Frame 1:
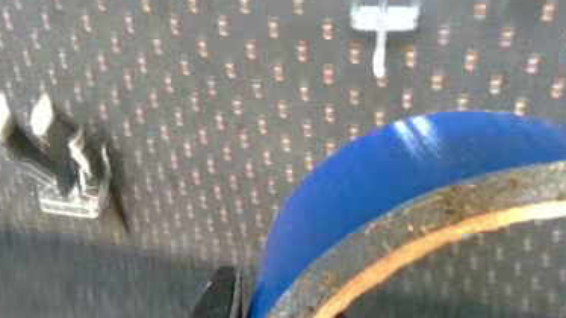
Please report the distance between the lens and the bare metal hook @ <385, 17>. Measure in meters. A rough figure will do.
0.22
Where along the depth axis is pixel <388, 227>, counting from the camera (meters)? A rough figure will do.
0.06
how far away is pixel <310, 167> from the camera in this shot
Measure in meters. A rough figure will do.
0.30
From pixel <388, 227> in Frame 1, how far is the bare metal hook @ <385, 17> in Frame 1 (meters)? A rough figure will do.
0.17
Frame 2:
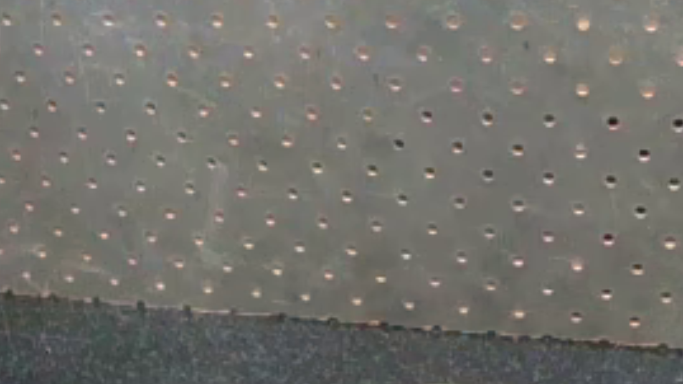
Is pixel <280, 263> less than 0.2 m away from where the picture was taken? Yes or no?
No.
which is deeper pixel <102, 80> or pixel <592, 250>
pixel <102, 80>
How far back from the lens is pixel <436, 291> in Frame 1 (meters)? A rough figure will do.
0.36
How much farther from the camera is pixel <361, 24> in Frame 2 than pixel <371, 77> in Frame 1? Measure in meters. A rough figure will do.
0.11
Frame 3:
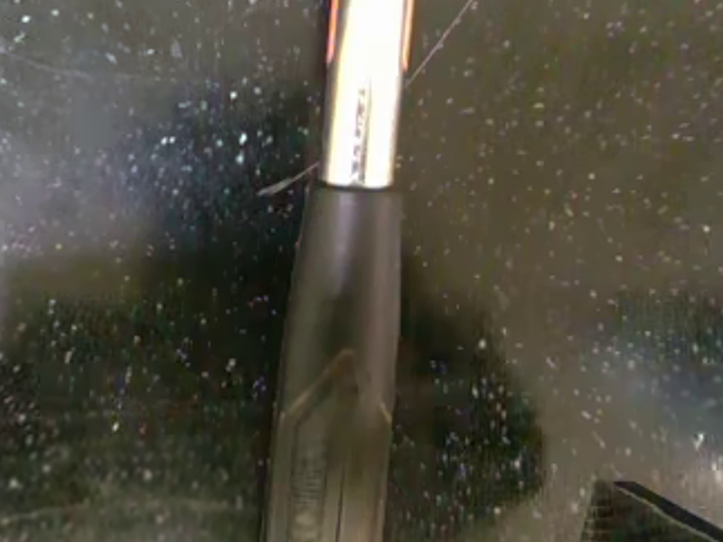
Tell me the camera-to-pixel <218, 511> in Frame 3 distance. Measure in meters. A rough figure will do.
0.11
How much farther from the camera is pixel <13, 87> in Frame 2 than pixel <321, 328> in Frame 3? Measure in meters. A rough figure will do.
0.32
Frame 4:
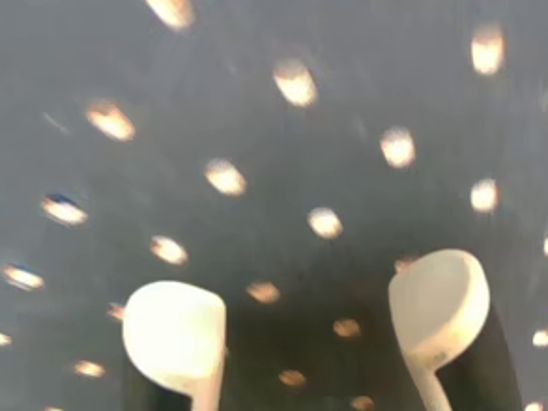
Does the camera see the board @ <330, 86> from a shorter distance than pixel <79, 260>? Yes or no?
Yes.
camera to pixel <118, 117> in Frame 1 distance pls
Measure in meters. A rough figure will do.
0.31
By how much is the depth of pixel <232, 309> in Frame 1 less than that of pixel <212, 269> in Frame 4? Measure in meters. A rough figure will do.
0.04
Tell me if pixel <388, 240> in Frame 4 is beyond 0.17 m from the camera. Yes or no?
No.
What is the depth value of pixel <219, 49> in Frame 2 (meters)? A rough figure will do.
0.38
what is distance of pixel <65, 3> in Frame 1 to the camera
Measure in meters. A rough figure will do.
0.25
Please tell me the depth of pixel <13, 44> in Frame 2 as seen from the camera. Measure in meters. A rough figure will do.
0.41
